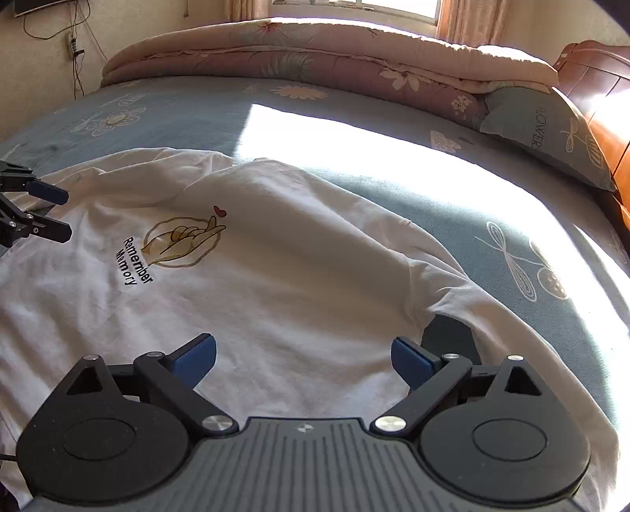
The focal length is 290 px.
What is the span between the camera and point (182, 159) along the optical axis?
30.7 cm

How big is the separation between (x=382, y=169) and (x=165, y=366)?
15.30 inches

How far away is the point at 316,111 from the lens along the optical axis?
563mm

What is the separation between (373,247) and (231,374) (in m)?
0.145

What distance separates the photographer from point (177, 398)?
0.208 feet

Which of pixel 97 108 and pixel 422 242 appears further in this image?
pixel 97 108

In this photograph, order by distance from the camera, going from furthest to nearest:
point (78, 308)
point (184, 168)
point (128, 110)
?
point (128, 110) > point (184, 168) > point (78, 308)

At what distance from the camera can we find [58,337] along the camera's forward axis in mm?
181

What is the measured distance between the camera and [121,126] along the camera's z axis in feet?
1.650

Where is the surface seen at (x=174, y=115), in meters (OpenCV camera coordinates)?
(-0.283, -0.337, 0.527)

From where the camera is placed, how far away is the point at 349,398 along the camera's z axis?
180mm

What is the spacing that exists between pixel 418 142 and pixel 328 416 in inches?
19.95

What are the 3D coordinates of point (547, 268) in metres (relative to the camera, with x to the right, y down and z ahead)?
(0.313, -0.003, 0.284)

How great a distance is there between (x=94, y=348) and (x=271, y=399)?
0.472 ft

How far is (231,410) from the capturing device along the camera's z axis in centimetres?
16.9

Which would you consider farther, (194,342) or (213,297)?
(213,297)

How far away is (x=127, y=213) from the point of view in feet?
0.933

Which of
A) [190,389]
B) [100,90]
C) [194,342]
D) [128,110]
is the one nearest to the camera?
[190,389]

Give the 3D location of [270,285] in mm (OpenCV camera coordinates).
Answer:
(-27, 11, 235)

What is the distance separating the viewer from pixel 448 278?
217 mm

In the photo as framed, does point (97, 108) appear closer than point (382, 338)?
No

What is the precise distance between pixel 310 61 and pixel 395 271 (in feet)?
2.624

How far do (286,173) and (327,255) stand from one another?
0.371 ft
